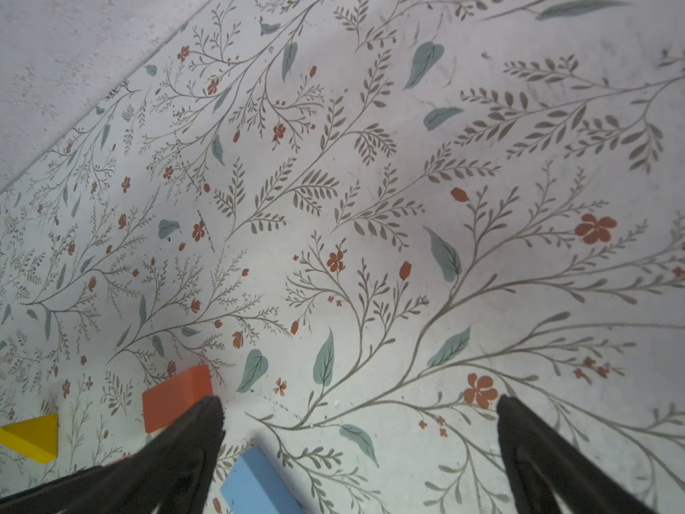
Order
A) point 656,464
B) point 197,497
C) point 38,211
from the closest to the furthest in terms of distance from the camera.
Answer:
point 197,497 < point 656,464 < point 38,211

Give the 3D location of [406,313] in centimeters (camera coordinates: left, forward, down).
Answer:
(-3.7, 16.3, 3.0)

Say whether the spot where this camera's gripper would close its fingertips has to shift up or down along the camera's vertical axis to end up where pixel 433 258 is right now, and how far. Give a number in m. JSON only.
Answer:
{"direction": "up", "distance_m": 0.048}

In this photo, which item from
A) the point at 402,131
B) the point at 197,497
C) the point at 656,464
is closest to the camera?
the point at 197,497

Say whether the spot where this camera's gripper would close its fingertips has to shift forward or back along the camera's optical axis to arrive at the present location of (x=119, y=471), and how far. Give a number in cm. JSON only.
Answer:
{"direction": "back", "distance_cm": 2.7}

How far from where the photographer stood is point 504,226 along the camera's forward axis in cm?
14.5

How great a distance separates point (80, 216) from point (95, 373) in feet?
0.599

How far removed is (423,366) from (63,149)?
0.547 meters

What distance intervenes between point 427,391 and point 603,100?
0.163 meters

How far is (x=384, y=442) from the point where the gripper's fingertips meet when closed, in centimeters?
8.3

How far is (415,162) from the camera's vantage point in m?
0.173

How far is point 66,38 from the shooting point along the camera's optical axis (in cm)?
36.6

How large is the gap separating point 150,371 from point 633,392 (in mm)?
330

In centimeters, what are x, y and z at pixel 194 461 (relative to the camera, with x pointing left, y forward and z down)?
(4.1, 8.4, 5.3)

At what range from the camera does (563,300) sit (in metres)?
0.128

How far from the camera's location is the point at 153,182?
30.7 centimetres

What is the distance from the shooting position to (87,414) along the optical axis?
304 millimetres

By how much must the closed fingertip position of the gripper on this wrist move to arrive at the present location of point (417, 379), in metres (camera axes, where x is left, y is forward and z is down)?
(-0.036, 0.060, 0.014)

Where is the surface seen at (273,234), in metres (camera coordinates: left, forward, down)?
(0.051, 0.220, -0.016)

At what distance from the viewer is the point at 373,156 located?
0.188 m

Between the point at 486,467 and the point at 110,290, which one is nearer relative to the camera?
the point at 486,467

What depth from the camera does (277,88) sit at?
9.45 inches

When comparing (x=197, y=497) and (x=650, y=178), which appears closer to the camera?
(x=197, y=497)

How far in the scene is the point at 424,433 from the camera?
15.1 cm

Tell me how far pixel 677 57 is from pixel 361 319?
0.636ft

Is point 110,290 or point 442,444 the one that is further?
point 110,290

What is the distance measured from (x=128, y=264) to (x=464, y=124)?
332 millimetres
